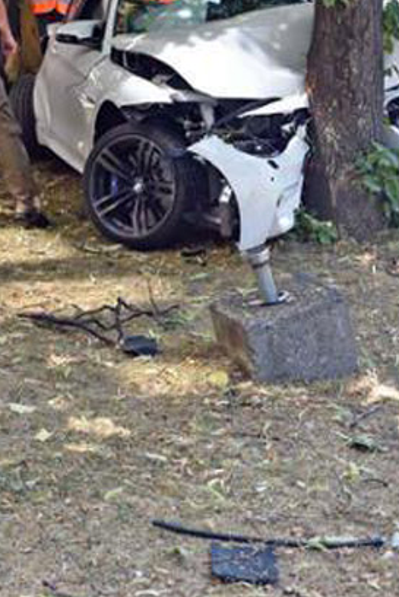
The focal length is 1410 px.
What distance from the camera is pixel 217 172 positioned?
323 inches

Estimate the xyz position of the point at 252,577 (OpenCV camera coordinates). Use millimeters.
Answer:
(164, 862, 4448)

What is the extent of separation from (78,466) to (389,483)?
115cm

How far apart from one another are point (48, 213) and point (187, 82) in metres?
1.67

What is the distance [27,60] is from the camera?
12.0 m

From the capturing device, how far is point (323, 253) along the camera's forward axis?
8140mm

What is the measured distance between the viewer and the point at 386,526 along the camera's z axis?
485 centimetres

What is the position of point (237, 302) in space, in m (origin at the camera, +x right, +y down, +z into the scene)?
(0.17, 0.02, 6.44)

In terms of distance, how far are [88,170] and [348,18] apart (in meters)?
1.85

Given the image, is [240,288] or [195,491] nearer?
[195,491]

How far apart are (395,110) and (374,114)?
95 centimetres

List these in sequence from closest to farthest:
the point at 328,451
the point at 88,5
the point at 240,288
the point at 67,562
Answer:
the point at 67,562 → the point at 328,451 → the point at 240,288 → the point at 88,5

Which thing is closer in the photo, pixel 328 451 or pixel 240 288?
pixel 328 451

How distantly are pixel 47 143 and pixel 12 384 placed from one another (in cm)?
441

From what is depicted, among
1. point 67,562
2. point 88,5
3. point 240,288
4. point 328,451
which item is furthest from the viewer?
point 88,5

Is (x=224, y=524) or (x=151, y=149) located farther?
(x=151, y=149)

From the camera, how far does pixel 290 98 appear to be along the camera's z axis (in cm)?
846

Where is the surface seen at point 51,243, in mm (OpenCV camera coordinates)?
(-912, -344, 8698)

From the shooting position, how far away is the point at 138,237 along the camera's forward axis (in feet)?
27.5

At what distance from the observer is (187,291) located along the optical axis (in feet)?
24.9

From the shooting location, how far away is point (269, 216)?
24.0 feet

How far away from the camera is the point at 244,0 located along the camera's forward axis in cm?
982

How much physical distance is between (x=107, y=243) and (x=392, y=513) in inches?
160
